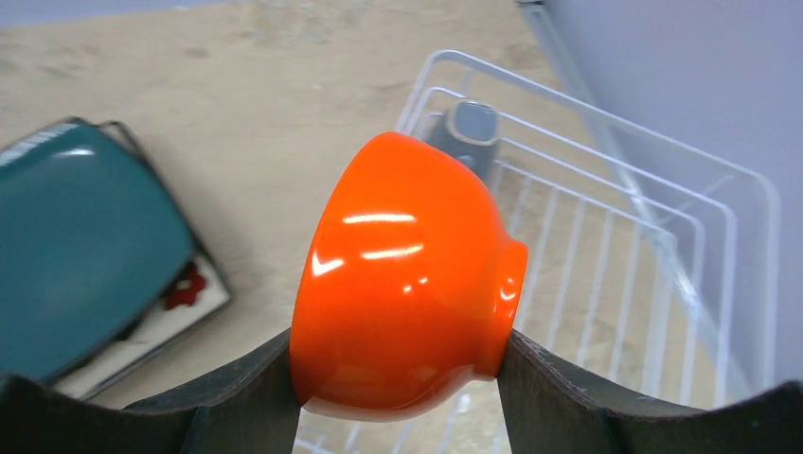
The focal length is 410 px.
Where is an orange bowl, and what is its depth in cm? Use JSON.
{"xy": [417, 267], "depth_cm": 11.1}
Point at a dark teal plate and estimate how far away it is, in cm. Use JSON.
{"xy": [96, 235], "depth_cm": 31.2}
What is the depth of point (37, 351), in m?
0.274
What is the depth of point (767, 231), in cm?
37.2
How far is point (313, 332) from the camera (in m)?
0.108
